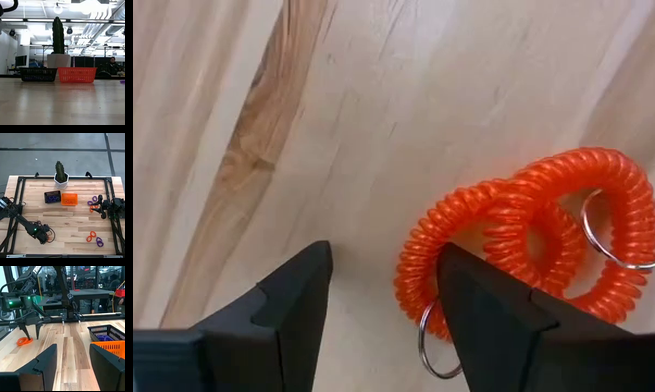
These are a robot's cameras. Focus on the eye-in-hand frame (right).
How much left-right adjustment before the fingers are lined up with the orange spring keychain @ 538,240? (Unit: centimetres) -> right by 3.7
